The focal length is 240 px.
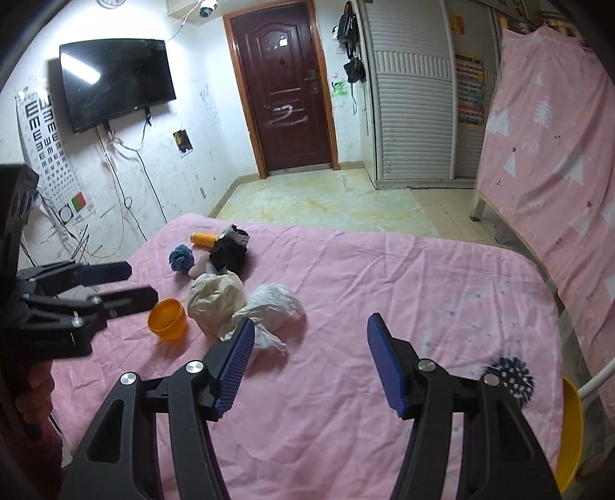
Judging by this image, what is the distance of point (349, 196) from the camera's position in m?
1.934

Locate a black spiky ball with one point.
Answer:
(509, 379)

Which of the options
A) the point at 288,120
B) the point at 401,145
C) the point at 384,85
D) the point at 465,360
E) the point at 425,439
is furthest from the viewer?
the point at 288,120

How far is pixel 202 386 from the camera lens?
0.226 ft

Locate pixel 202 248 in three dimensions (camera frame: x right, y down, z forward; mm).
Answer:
(-145, -19, 298)

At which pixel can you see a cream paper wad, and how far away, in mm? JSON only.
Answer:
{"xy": [217, 298], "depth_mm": 174}

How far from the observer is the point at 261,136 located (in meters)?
2.266

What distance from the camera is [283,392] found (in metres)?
0.149

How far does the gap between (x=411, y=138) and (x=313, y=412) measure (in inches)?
81.27

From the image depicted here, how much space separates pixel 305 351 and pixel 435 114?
6.884ft

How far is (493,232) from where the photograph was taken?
133.8cm

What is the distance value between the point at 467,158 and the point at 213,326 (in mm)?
2418

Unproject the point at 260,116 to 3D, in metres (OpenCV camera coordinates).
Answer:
(-0.518, -1.541, 2.117)

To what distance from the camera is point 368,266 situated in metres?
0.230

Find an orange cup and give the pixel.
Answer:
(168, 319)

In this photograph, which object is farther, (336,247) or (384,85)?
(384,85)

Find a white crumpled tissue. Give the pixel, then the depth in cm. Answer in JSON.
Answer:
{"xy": [275, 302], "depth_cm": 18.2}

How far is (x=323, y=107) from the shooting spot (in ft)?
6.664

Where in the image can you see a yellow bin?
(573, 431)

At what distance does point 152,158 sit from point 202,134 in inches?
31.23

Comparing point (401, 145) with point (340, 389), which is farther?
point (401, 145)

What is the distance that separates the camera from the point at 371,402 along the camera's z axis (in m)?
0.135
